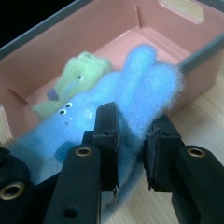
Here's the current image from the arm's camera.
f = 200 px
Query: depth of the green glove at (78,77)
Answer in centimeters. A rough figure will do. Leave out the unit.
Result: 26
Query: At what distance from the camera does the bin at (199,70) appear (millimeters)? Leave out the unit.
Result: 199
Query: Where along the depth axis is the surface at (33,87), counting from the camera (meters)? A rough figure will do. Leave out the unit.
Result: 0.33
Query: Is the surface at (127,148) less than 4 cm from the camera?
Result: nope
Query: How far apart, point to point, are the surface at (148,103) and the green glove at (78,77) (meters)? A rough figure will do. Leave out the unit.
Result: 0.19
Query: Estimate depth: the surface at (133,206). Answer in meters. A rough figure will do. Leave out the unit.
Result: 0.21
